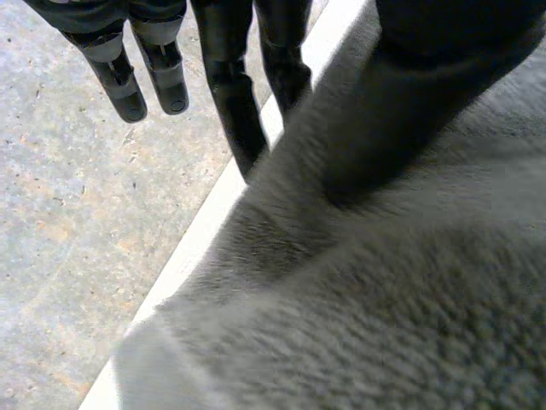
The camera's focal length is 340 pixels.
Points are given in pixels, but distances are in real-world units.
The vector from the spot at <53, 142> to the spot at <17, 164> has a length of 1.9 inches.
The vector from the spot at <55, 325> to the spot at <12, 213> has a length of 6.1 inches.
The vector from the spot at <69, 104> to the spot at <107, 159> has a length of 3.3 inches.
